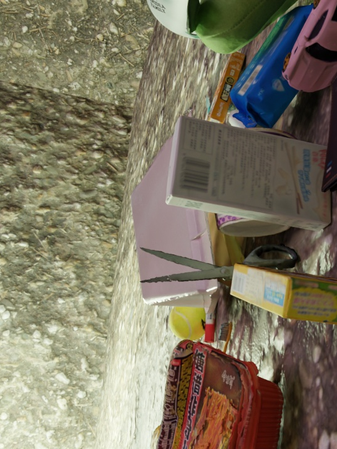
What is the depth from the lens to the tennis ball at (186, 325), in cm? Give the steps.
Edge pixels: (168, 323), (204, 323)
Real size across the line of sight ≈ 5.8 cm
Size in pixels = 204 - 168 = 36 px
Focal length ≈ 570 px
Distance from the camera = focal length * real size / size in pixels = 570 * 5.8 / 36 = 91.8 cm
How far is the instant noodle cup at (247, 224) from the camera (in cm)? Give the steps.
Edge pixels: (257, 127), (252, 237)
Real size across the line of sight ≈ 12.3 cm
Size in pixels = sqrt((257 - 252)^2 + (237 - 127)^2) = 110 px
Distance from the camera = focal length * real size / size in pixels = 570 * 12.3 / 110 = 63.7 cm
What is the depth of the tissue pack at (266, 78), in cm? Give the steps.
Edge pixels: (313, 6), (236, 119)
Real size across the line of sight ≈ 15.2 cm
Size in pixels = sqrt((313 - 236)^2 + (119 - 6)^2) = 137 px
Distance from the camera = focal length * real size / size in pixels = 570 * 15.2 / 137 = 63.2 cm
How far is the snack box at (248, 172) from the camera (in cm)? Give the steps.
Edge pixels: (169, 165), (330, 194)
Real size across the line of sight ≈ 15.7 cm
Size in pixels = sqrt((330 - 169)^2 + (194 - 165)^2) = 164 px
Distance from the camera = focal length * real size / size in pixels = 570 * 15.7 / 164 = 54.6 cm
